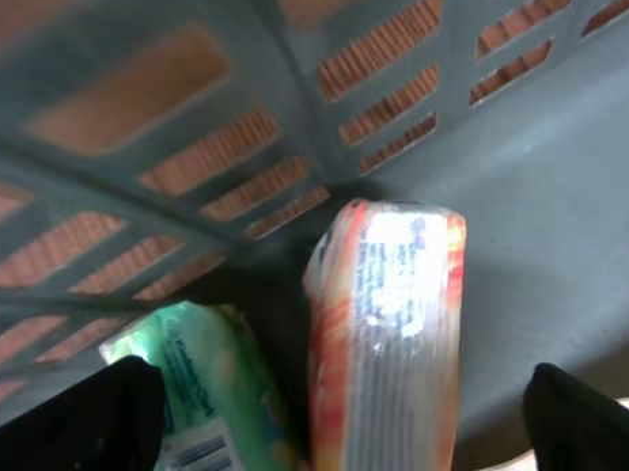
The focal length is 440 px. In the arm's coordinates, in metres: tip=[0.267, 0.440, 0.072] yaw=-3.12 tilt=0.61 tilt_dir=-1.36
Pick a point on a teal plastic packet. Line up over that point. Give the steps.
Teal plastic packet: at (227, 435)
Spot straight below the gripper: (336, 384)
Error right in the picture ≈ -0.023 m
Error up in the picture ≈ -0.012 m
Picture right, in the arm's axes = (cos(yaw), sin(yaw)) = (cos(-3.12), sin(-3.12)) = (-1.000, -0.022)
Picture up, in the arm's axes = (-sin(yaw), cos(yaw)) = (0.022, -1.000)
Move = error right × picture right + error up × picture up = -0.023 × (-1.000, -0.022) + (-0.012) × (0.022, -1.000) = (0.023, 0.013) m
New position = tip + move = (0.267, 0.440) + (0.023, 0.013) = (0.290, 0.453) m
Distance to move = √(0.023² + 0.013²) = 0.026 m
Lined up before the move (within 0.02 m)? 0.026 ≥ 0.02, so no
